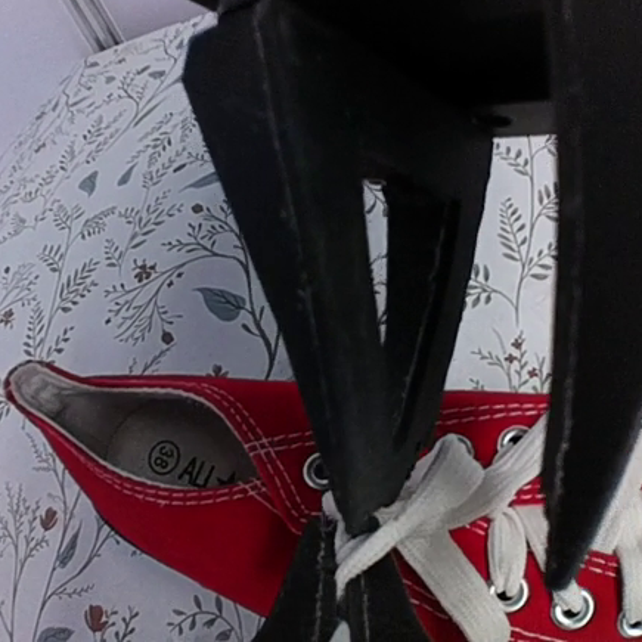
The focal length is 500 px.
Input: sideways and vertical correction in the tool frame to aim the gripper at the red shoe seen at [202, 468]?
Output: 1.9 in to the left, 1.5 in down
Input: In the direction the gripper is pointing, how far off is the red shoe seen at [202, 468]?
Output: ~2.1 in
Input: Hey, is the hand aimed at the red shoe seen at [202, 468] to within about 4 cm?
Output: No
